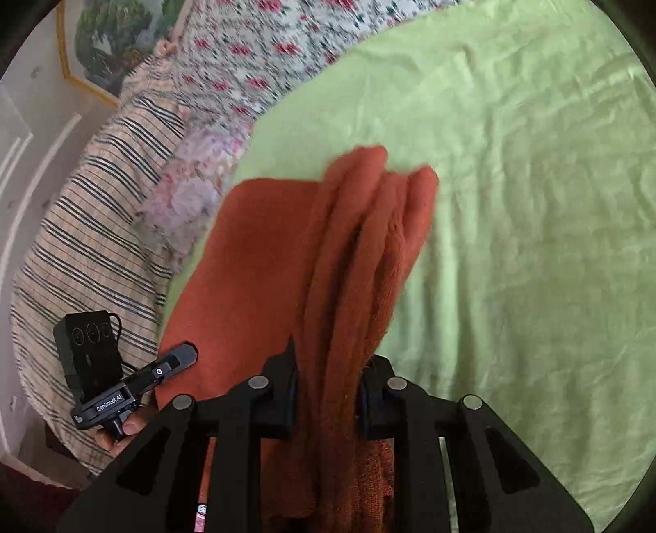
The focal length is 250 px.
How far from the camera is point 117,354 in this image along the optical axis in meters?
0.206

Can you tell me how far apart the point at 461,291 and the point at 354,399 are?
0.084 m

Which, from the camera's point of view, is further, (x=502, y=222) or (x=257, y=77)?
(x=257, y=77)

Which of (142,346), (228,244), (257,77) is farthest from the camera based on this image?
(142,346)

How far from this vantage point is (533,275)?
3.62 inches

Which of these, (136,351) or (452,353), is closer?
(452,353)

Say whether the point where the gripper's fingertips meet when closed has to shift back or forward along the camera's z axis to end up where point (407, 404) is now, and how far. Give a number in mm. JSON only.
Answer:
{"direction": "back", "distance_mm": 61}

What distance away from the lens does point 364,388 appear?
81 millimetres

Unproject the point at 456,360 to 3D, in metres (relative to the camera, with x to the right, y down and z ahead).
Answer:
(0.065, 0.044, 0.107)

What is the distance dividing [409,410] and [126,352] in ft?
2.136

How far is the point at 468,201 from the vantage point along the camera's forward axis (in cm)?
14.4

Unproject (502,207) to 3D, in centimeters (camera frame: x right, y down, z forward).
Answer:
(10.7, -3.8, 12.1)

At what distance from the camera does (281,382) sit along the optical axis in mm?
85

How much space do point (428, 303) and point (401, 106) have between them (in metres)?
0.210

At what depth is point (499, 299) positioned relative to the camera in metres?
0.104

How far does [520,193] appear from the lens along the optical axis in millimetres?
113

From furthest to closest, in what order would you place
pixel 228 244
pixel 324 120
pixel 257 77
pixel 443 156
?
pixel 257 77 → pixel 324 120 → pixel 228 244 → pixel 443 156

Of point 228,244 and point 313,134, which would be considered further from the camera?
point 313,134

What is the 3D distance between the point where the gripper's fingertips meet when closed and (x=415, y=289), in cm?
5.8

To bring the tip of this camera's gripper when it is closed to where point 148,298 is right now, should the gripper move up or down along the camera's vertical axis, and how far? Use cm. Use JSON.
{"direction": "down", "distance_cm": 3.7}

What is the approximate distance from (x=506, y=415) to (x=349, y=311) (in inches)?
3.28

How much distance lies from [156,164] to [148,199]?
113mm

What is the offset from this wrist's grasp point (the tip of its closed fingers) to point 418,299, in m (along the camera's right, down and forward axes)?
(0.052, -0.020, 0.007)

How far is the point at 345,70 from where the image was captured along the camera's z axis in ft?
1.001

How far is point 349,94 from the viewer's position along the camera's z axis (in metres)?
0.286

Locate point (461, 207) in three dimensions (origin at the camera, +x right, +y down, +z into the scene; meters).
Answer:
(0.090, -0.042, 0.146)

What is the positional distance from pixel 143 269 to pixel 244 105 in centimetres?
51.1
